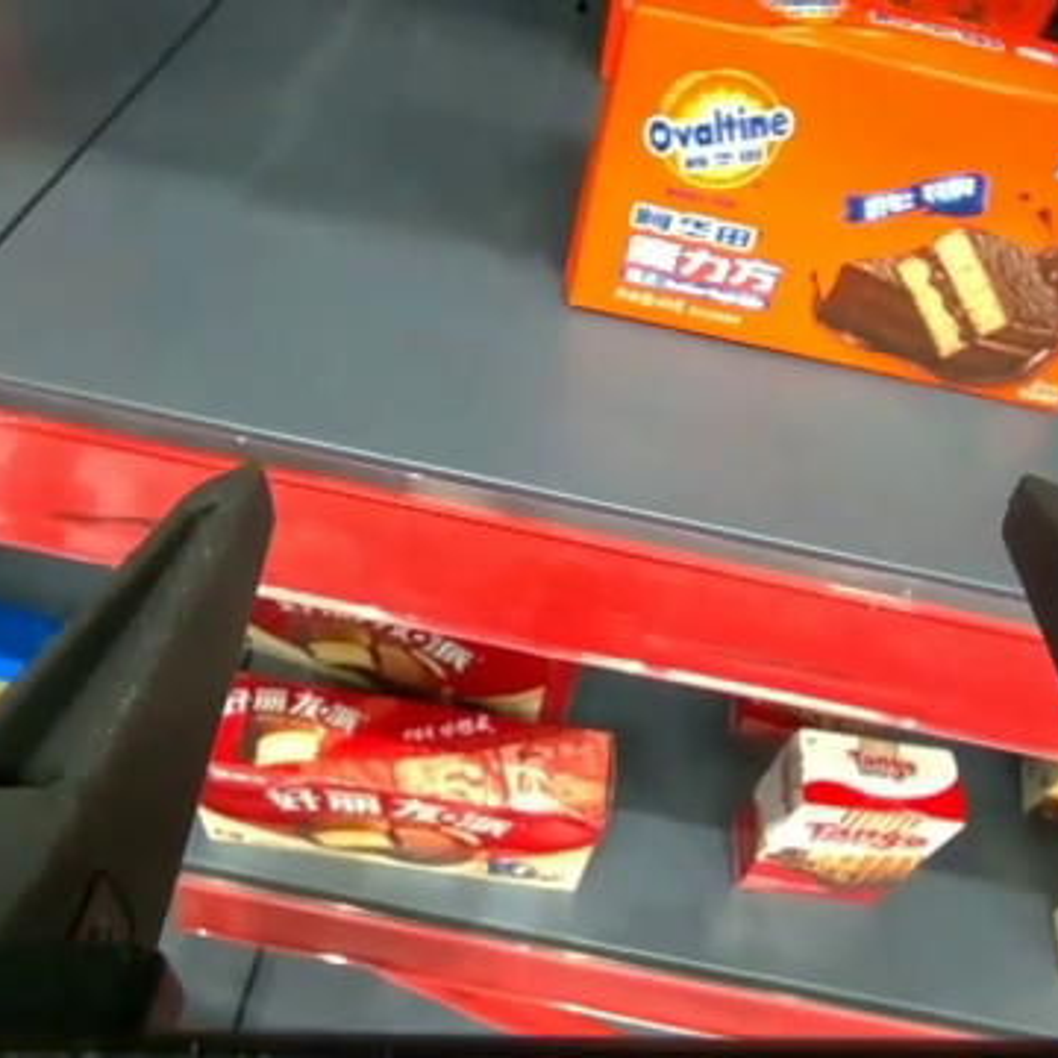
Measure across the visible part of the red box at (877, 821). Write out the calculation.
Actual size: about 12.9 cm
Edges: (744, 805), (960, 831)
Size in pixels = sqrt((960 - 744)^2 + (831 - 805)^2) = 218 px
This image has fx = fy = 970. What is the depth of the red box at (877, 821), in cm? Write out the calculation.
Depth = focal length * actual size / size in pixels = 970 * 12.9 / 218 = 57.4 cm
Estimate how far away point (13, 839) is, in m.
0.070
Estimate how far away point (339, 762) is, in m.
0.526
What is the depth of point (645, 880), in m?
0.622
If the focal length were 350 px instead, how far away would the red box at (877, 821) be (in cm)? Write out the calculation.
Depth = focal length * actual size / size in pixels = 350 * 12.9 / 218 = 20.7 cm
